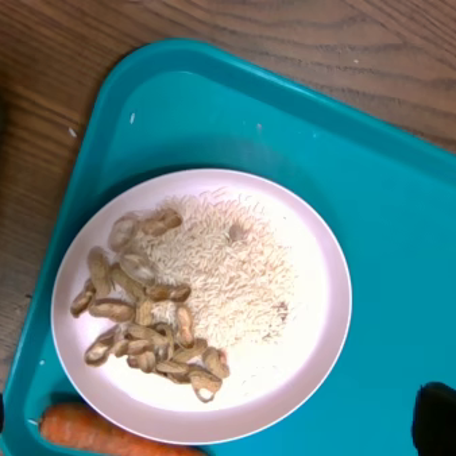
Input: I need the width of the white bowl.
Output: 0.185 m
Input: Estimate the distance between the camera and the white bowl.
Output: 0.297 m
